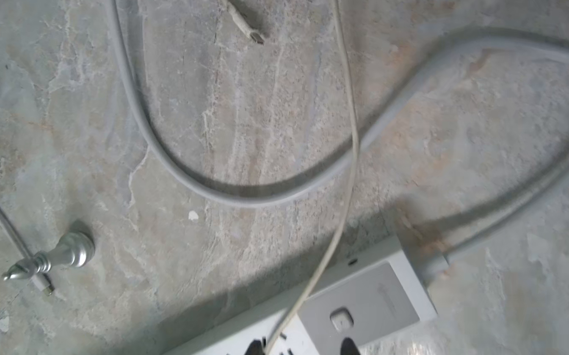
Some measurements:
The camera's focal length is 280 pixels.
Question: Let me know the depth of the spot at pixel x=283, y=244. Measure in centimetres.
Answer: Depth: 20.9 centimetres.

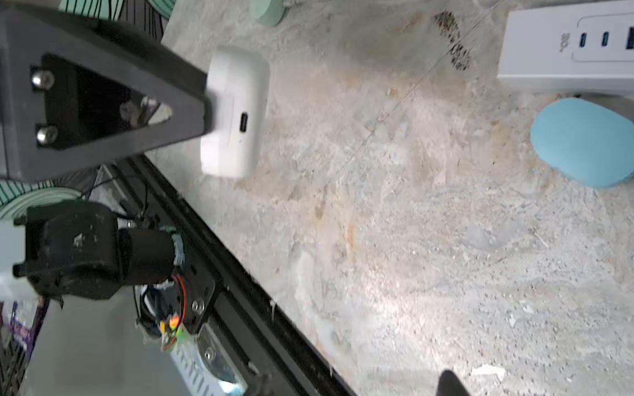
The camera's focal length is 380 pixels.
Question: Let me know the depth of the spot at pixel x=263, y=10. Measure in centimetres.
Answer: Depth: 42.0 centimetres.

